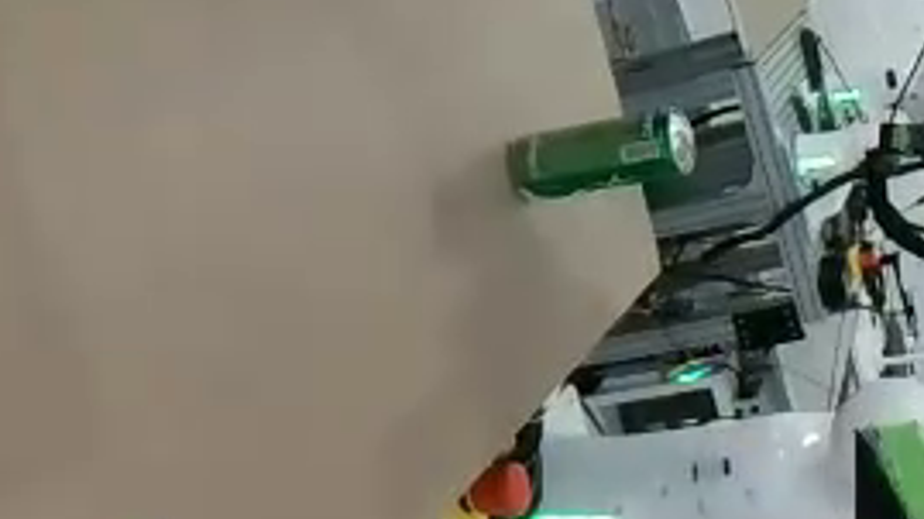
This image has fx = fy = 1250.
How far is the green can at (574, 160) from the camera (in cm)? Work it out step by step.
Actual size ≈ 14.8 cm
Endpoints: (509, 170), (693, 142)
Apparent size = √((693 − 509)² + (170 − 142)²) = 186 px
Distance from the camera = focal length × actual size ÷ apparent size = 1250 × 14.8 ÷ 186 = 99.5 cm
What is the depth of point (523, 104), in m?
1.04
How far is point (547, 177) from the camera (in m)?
0.95
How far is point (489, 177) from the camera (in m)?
0.94
